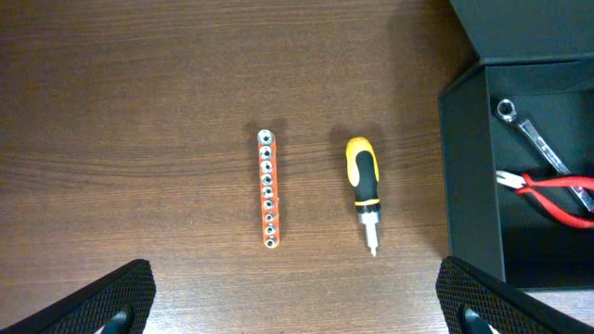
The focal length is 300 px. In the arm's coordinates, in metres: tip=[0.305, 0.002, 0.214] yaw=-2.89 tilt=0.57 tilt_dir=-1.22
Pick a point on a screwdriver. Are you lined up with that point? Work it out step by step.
Screwdriver: pixel (362, 161)
Going straight down, the gripper lands at: (309, 223)
Error right in the picture: about 0.051 m
Error up in the picture: about 0.061 m
Picture right, in the arm's axes = (cos(yaw), sin(yaw)) = (cos(-2.89), sin(-2.89)) = (-0.969, -0.249)
Picture up, in the arm's axes = (-sin(yaw), cos(yaw)) = (0.249, -0.969)
Move = error right * picture right + error up * picture up = 0.051 * (-0.969, -0.249) + 0.061 * (0.249, -0.969) = (-0.034, -0.072) m
Target = tip + move = (0.305, 0.002) + (-0.034, -0.072) = (0.271, -0.070) m
Length of the move = sqrt((-0.034)^2 + (-0.072)^2) = 0.080 m
Lined up (within 0.02 m)? 0.080 >= 0.02, so no
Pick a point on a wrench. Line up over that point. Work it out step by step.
Wrench: pixel (506, 112)
Going straight down, the gripper lands at: (309, 223)
Error right in the picture: about 0.205 m
Error up in the picture: about 0.117 m
Picture right, in the arm's axes = (cos(yaw), sin(yaw)) = (cos(-2.89), sin(-2.89)) = (-0.969, -0.249)
Picture up, in the arm's axes = (-sin(yaw), cos(yaw)) = (0.249, -0.969)
Move = error right * picture right + error up * picture up = 0.205 * (-0.969, -0.249) + 0.117 * (0.249, -0.969) = (-0.170, -0.164) m
Target = tip + move = (0.305, 0.002) + (-0.170, -0.164) = (0.135, -0.162) m
Length of the move = sqrt((-0.170)^2 + (-0.164)^2) = 0.236 m
Lined up before the move (within 0.02 m)? 0.236 >= 0.02, so no
